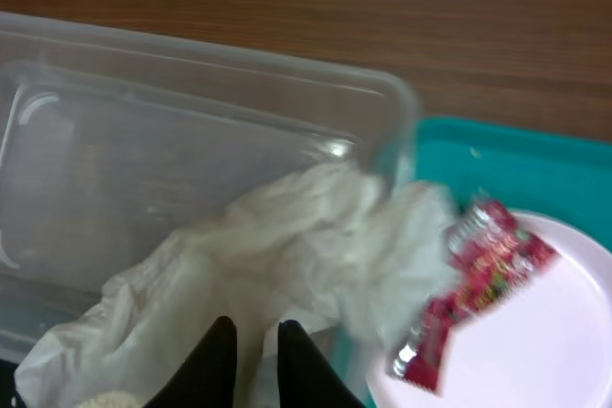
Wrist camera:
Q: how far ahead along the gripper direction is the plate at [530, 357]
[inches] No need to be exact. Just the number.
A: 5
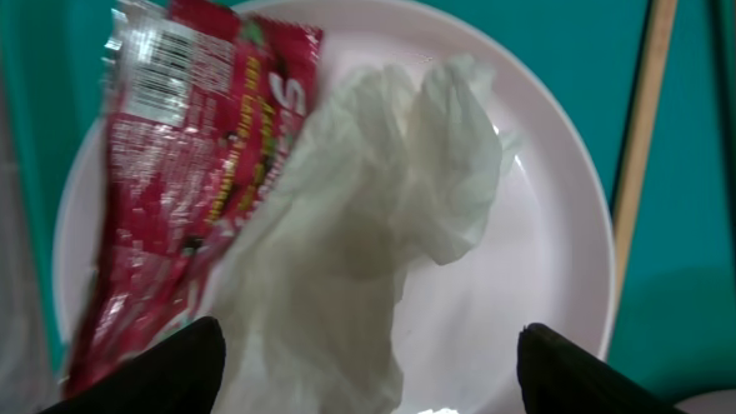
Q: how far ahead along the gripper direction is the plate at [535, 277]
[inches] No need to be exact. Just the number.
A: 2
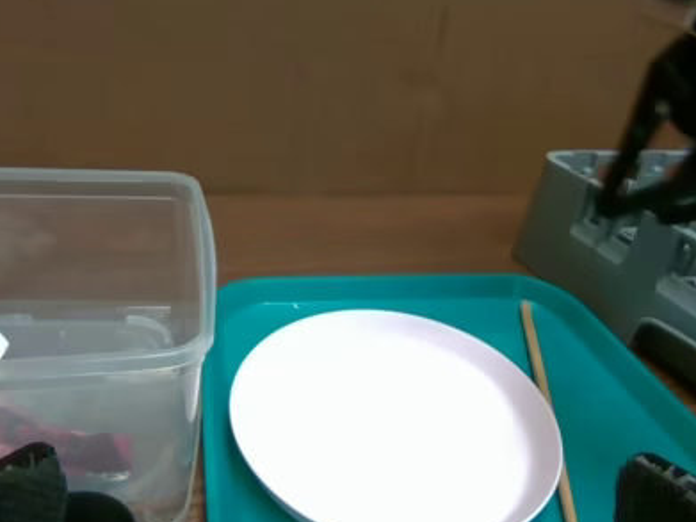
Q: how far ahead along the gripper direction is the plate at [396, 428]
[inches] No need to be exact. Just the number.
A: 7
